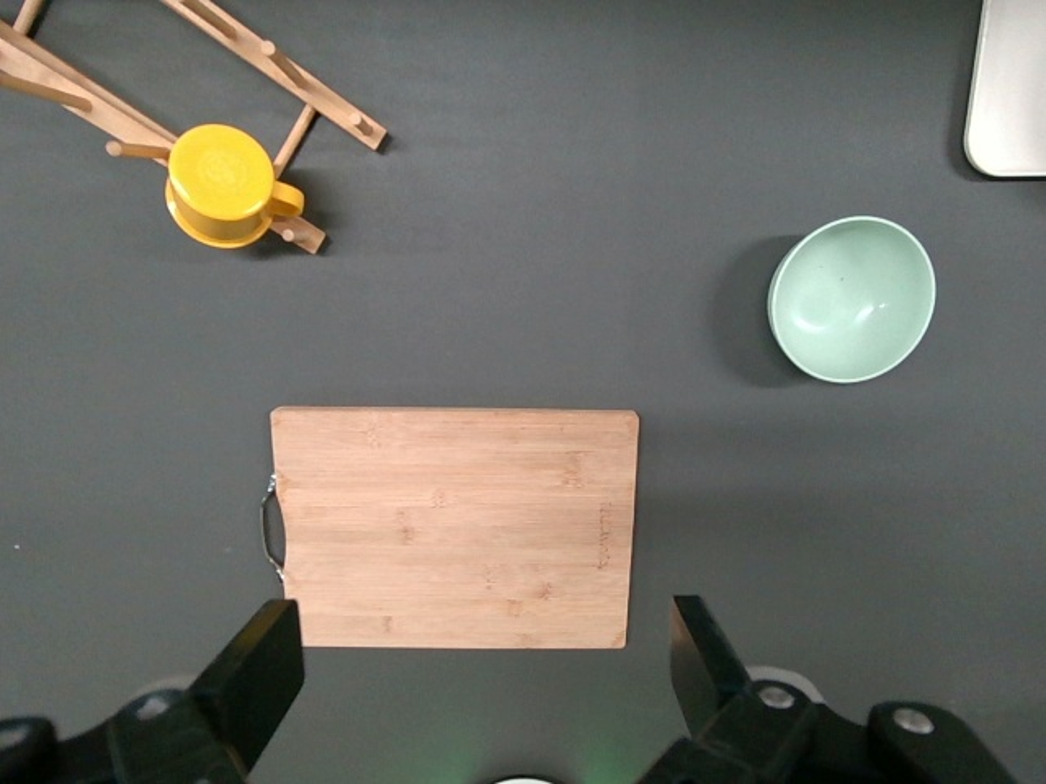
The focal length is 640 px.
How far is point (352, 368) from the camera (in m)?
0.568
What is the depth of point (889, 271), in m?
0.530
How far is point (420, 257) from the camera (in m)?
0.549
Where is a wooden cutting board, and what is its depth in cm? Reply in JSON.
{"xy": [445, 526], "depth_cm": 59.1}
